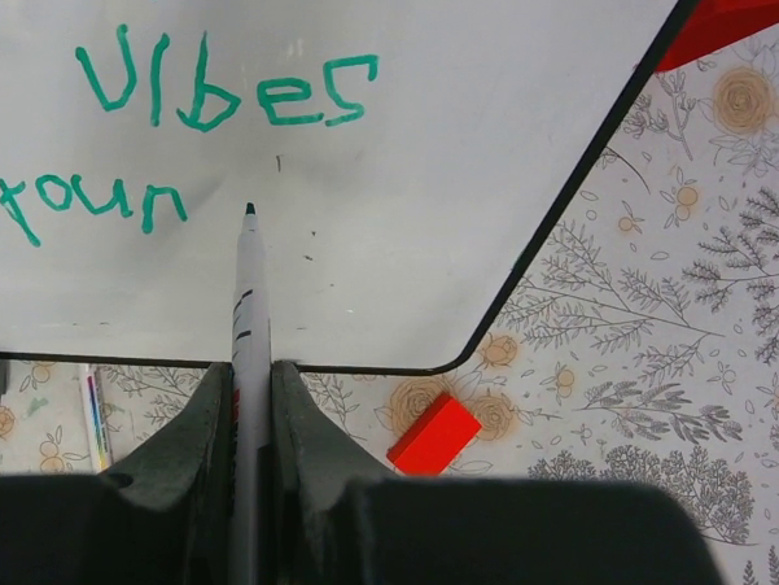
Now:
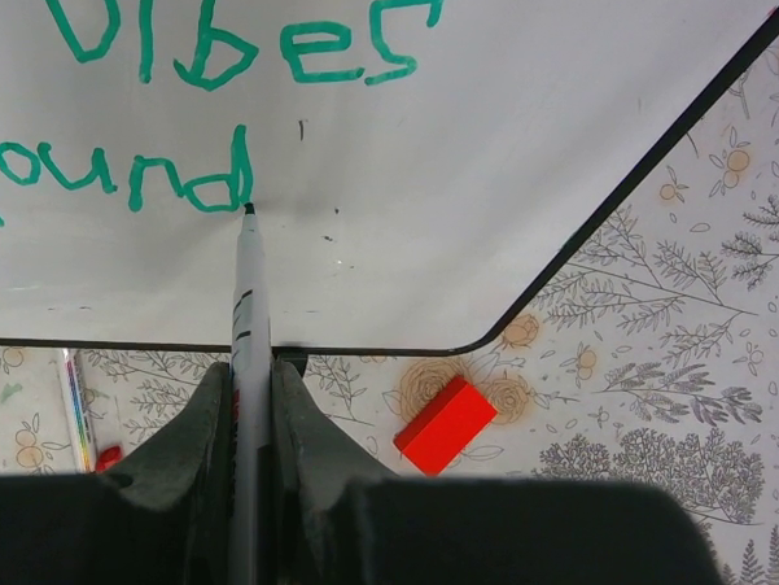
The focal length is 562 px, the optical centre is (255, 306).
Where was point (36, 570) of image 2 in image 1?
on the gripper
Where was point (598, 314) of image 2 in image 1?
[571, 335]
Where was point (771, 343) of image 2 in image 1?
[742, 362]
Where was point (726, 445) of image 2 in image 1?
[711, 463]
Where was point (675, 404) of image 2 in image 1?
[655, 421]
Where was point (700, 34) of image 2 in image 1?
[582, 78]
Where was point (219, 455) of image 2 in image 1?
on the gripper
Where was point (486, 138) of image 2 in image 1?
[429, 164]
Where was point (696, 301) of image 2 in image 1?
[664, 323]
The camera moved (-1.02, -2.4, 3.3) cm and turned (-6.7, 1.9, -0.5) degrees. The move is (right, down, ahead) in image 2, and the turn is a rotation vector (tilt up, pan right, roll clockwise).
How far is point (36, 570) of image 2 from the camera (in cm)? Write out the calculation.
In image 1: it moves with the camera, so can't triangulate
Estimated depth: about 3.1 cm
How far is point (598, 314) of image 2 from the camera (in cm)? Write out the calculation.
In image 1: (571, 335)
Lens distortion: small
Corrected for the turn = (571, 335) rotated by (6.7, -1.9, 0.5) degrees = (547, 272)
Disparity in x = 547 - 598 = -51 px
Pixels from centre = 547 - 255 = 292 px
Depth = (focal length * move right - pixels from centre * move ahead) / disparity = (562 * (-1.02) - 292 * 3.3) / (-51) = (-573.24 - 963.6) / (-51) = -1536.84 / (-51) = 30.1 cm
